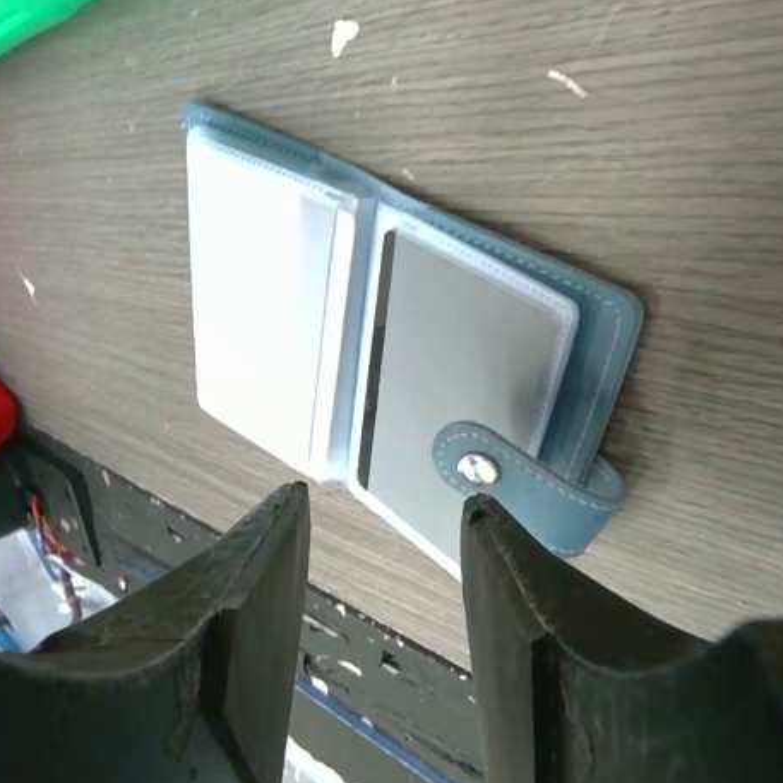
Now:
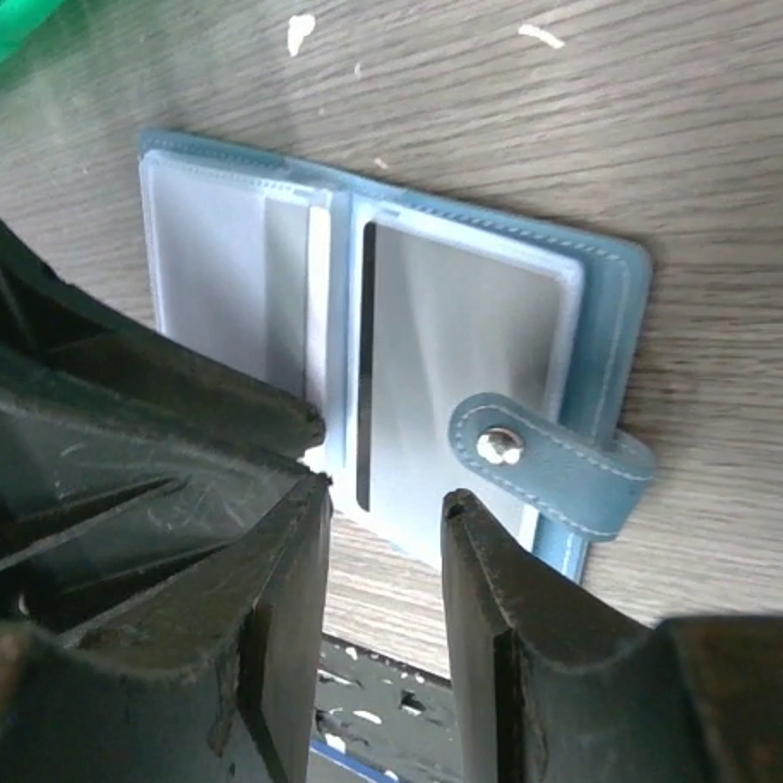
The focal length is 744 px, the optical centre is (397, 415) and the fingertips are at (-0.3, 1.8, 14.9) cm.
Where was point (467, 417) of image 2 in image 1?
[450, 440]
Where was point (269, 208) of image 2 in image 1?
[301, 205]
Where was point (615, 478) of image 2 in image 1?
[582, 507]
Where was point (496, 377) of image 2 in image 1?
[491, 394]
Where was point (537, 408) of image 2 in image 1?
[522, 433]
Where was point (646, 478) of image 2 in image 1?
[613, 508]
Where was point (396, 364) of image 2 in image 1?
[405, 364]
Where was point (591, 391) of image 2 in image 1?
[577, 420]
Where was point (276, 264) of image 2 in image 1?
[302, 258]
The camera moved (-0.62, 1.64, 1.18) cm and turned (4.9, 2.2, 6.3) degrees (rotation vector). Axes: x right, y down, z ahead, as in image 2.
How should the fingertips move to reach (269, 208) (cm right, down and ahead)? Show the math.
Same point in image 1: (301, 205)
Lens distortion: small
Corrected for the turn = (301, 205) rotated by (-4.9, -2.2, -6.3) degrees = (255, 284)
Shift in y = 284 - 208 = 76 px
Pixels from centre = 284 - 415 = -131 px
Depth = (focal length · move down - pixels from centre · move ahead) / shift = (744 · 1.64 - (-131) · 1.18) / 76 = (1220.16 - (-154.58)) / 76 = 1374.74 / 76 = 18.1 cm
Right of the camera = (x - centre x) · depth / focal length = (269 - 397) · 18.1 / 744 = -3.1 cm
Down from the camera = (y - centre y) · depth / focal length = (208 - 415) · 18.1 / 744 = -5.0 cm
Offset = (right, down, depth) - fingertips = (-3.1, -5.0, 18.1) - (-0.3, 1.8, 14.9) = (-2.8, -6.8, 3.2) cm
Between the fingers? no
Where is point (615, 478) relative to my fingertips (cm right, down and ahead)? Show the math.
Same point in image 1: (582, 507)
Lens distortion: small
Corrected for the turn = (582, 507) rotated by (-4.9, -2.2, -6.3) degrees = (567, 552)
Shift in y = 552 - 478 = 74 px
Pixels from centre = 552 - 415 = 137 px
Depth = (focal length · move down - pixels from centre · move ahead) / shift = (744 · 1.64 - 137 · 1.18) / 74 = (1220.16 - 161.66) / 74 = 1058.5 / 74 = 14.3 cm
Right of the camera = (x - centre x) · depth / focal length = (615 - 397) · 14.3 / 744 = 4.2 cm
Down from the camera = (y - centre y) · depth / focal length = (478 - 415) · 14.3 / 744 = 1.2 cm
Offset = (right, down, depth) - fingertips = (4.2, 1.2, 14.3) - (-0.3, 1.8, 14.9) = (4.5, -0.6, -0.6) cm
Between the fingers? maybe
